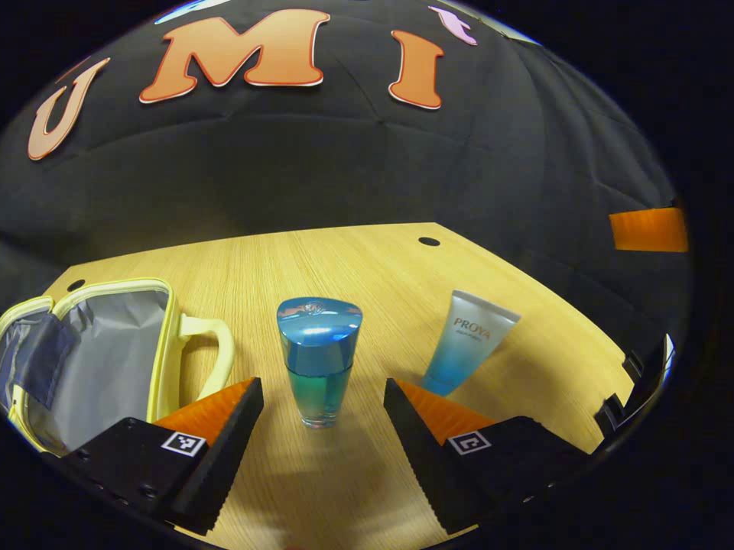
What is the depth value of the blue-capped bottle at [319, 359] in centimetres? 9.2
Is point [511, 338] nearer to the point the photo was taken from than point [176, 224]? Yes
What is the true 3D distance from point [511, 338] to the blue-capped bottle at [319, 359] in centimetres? 29.2
